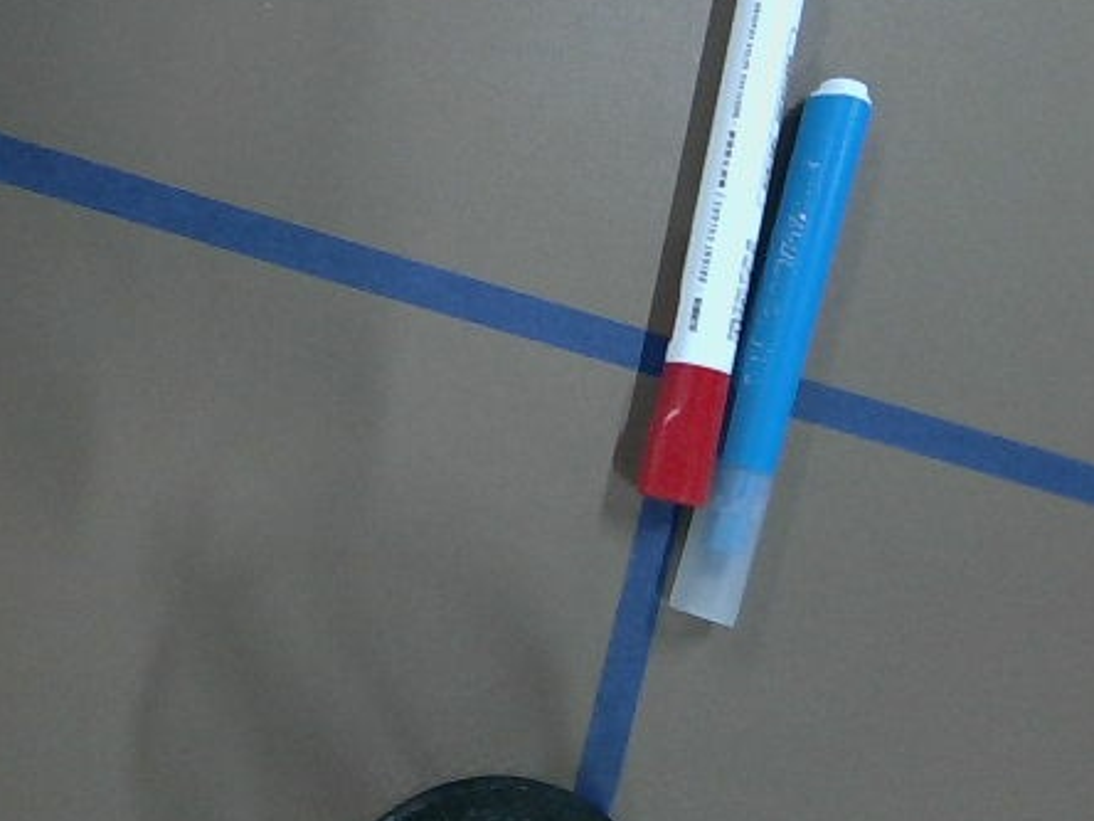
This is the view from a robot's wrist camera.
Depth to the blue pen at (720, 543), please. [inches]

10.2

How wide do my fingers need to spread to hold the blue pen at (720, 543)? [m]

0.014

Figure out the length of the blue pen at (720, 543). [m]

0.132

